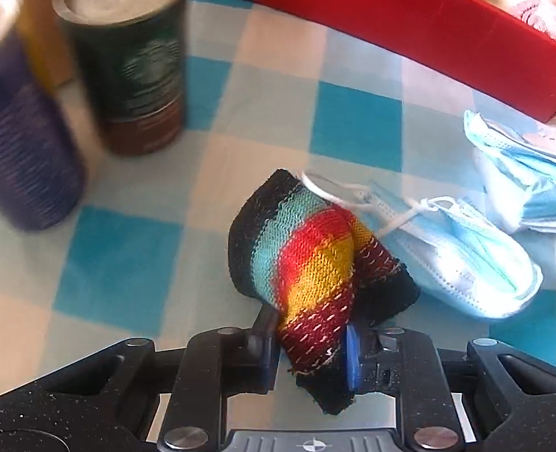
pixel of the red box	(389, 3)
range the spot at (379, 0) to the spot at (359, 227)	0.169 m
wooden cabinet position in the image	Not in the image
